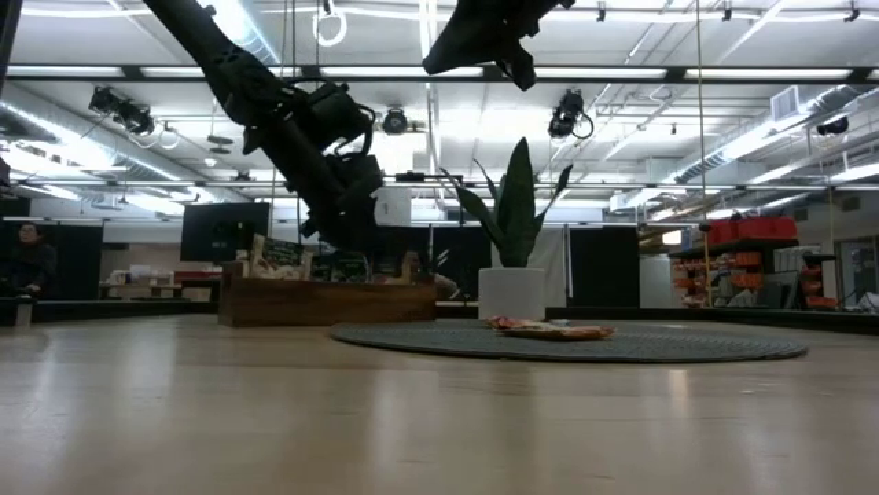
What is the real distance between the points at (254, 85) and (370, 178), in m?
0.17
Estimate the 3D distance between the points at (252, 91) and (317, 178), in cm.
11.9
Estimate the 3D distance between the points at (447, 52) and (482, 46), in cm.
3.6
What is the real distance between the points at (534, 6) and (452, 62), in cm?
8.4
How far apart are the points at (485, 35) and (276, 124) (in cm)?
27.8
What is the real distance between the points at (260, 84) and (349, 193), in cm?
16.6
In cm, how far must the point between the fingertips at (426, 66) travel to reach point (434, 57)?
1.3
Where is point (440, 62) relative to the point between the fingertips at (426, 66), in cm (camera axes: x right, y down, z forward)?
1.3, -0.1, -0.7
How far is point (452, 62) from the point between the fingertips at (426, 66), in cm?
2.5
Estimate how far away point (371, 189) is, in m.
0.51
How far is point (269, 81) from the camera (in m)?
0.52
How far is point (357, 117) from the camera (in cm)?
59.9
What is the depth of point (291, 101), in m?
0.53
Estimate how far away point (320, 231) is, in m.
0.61
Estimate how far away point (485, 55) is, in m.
0.41
